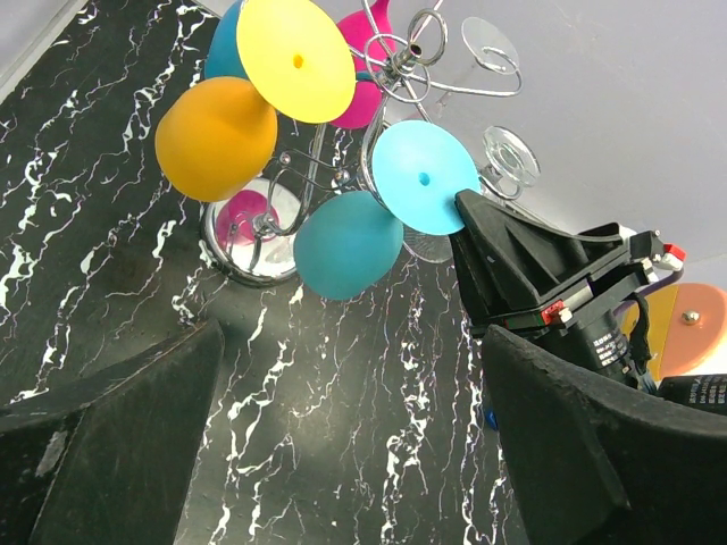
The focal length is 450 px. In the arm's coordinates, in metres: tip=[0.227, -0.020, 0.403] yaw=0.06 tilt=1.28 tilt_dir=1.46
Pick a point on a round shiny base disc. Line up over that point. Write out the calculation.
Round shiny base disc: pixel (274, 267)
Spot straight below the gripper: (163, 405)
Error right in the picture ≈ 0.101 m
Error up in the picture ≈ 0.169 m
Picture right, in the arm's axes = (cos(yaw), sin(yaw)) = (cos(0.06), sin(0.06)) = (0.998, 0.060)
Picture up, in the arm's axes = (-sin(yaw), cos(yaw)) = (-0.060, 0.998)
Move = error right × picture right + error up × picture up = 0.101 × (0.998, 0.060) + 0.169 × (-0.060, 0.998) = (0.091, 0.175) m
Target = tip + move = (0.227, -0.020) + (0.091, 0.175) = (0.318, 0.155) m
Distance to move = √(0.091² + 0.175²) = 0.197 m
Lined up before moving (within 0.02 m)? 0.197 ≥ 0.02, so no
